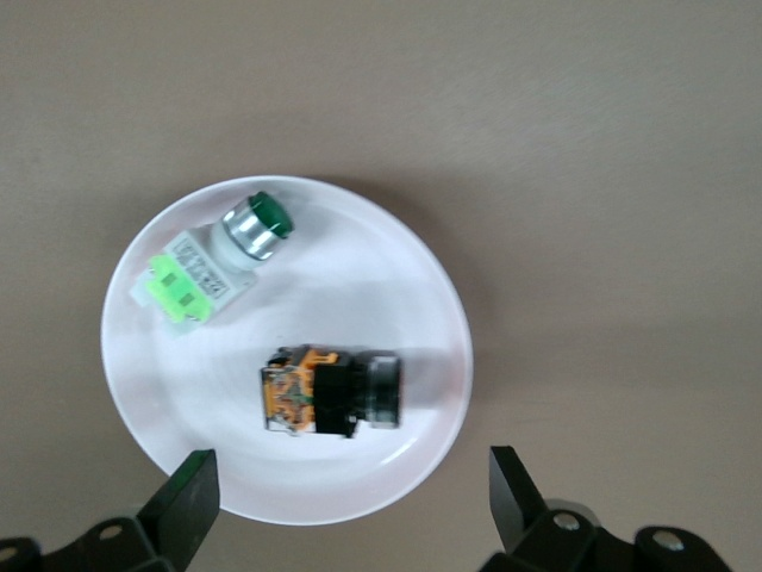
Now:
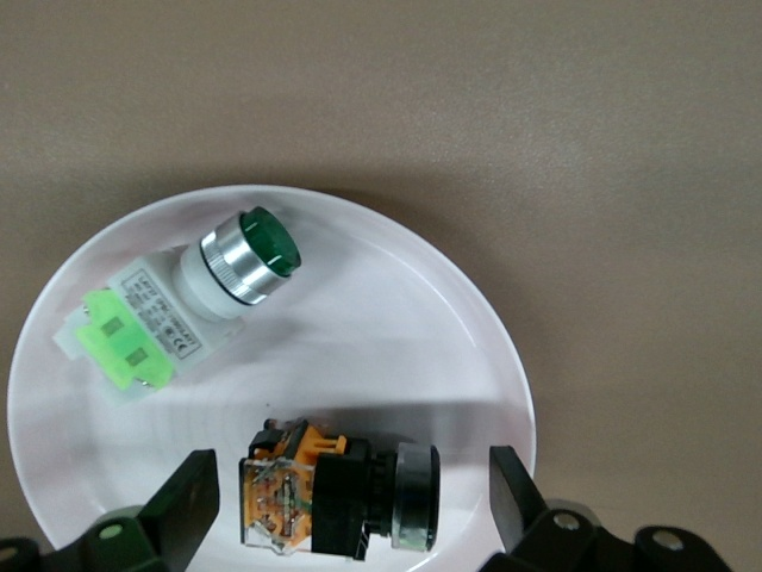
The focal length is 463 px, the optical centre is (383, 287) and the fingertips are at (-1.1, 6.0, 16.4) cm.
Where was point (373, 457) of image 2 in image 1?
[355, 366]
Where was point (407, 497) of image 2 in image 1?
[379, 390]
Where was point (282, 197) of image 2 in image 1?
[278, 183]
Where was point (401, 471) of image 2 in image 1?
[375, 374]
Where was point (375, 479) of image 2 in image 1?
[356, 379]
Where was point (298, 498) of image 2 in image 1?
[303, 394]
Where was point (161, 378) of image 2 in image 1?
[203, 313]
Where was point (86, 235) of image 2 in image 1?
[146, 220]
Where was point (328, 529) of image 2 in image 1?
[326, 416]
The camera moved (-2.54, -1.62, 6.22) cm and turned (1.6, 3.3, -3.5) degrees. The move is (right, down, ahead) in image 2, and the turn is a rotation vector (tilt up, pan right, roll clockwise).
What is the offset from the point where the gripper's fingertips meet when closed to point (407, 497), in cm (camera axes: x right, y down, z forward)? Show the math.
Match in image 1: (379, 390)
Lens distortion: small
Without the rotation = (379, 390) rotated by (-1.6, -3.3, 3.5) degrees = (345, 403)
Disparity in y = 403 − 497 = -94 px
Pixels from centre = 403 − 287 = 116 px
Depth = (focal length × move down − pixels from centre × move ahead) ÷ disparity = (463 × (-1.62) − 116 × 6.22) ÷ (-94) = (-750.06 − 721.52) ÷ (-94) = -1471.58 ÷ (-94) = 15.7 cm
Right of the camera = (x − centre x) × depth ÷ focal length = (407 − 383) × 15.7 ÷ 463 = 0.8 cm
Down from the camera = (y − centre y) × depth ÷ focal length = (497 − 287) × 15.7 ÷ 463 = 7.1 cm
From the fingertips = (right, down, depth) − fingertips = (0.8, 7.1, 15.7) − (-1.1, 6.0, 16.4) = (1.9, 1.1, -0.7) cm
Between the fingers? maybe
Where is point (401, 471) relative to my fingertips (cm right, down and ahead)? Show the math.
Match in image 1: (375, 374)
Lens distortion: small
Without the rotation = (375, 374) rotated by (-1.6, -3.3, 3.5) degrees = (342, 386)
Disparity in y = 386 − 471 = -85 px
Pixels from centre = 386 − 287 = 99 px
Depth = (focal length × move down − pixels from centre × move ahead) ÷ disparity = (463 × (-1.62) − 99 × 6.22) ÷ (-85) = (-750.06 − 615.78) ÷ (-85) = -1365.84 ÷ (-85) = 16.1 cm
Right of the camera = (x − centre x) × depth ÷ focal length = (401 − 383) × 16.1 ÷ 463 = 0.6 cm
Down from the camera = (y − centre y) × depth ÷ focal length = (471 − 287) × 16.1 ÷ 463 = 6.4 cm
From the fingertips = (right, down, depth) − fingertips = (0.6, 6.4, 16.1) − (-1.1, 6.0, 16.4) = (1.7, 0.4, -0.3) cm
Between the fingers? yes
